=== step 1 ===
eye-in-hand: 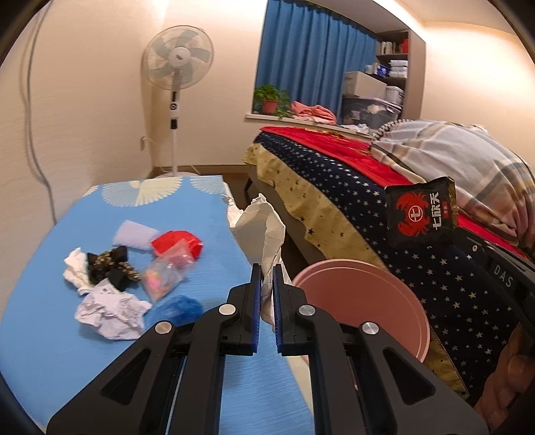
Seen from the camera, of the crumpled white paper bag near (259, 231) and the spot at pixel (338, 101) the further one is the spot at pixel (338, 101).
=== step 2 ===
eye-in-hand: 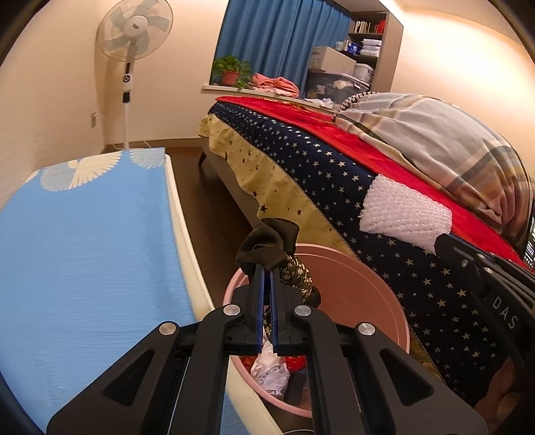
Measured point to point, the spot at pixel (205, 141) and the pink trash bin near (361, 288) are 107 centimetres apart.
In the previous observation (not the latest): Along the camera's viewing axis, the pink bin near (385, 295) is 34 centimetres out.
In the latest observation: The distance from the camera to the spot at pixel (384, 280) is 28 centimetres.
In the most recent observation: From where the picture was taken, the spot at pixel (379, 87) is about 190 centimetres away.
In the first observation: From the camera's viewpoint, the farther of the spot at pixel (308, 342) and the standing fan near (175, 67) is the standing fan near (175, 67).
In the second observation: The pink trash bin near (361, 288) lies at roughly 30 centimetres from the camera.
